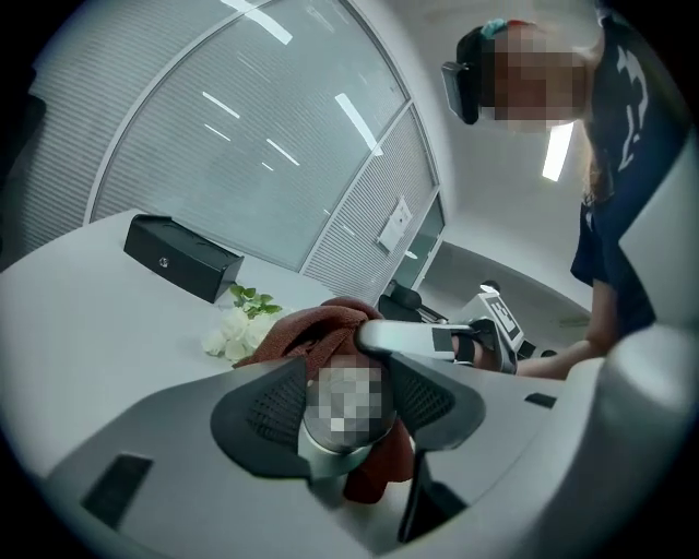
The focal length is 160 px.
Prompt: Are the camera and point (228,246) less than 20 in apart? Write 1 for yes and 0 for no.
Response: 0

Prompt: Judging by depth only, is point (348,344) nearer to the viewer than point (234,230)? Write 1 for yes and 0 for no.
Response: 1

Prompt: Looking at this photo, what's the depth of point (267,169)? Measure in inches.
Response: 25.3 in.

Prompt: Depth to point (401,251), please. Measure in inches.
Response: 70.8 in.

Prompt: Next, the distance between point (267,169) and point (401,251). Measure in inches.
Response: 60.1 in.

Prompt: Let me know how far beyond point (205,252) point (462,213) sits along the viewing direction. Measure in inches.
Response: 86.6 in.

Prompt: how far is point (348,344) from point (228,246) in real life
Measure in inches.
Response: 32.5 in.

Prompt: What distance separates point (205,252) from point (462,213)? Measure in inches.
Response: 133.0 in.

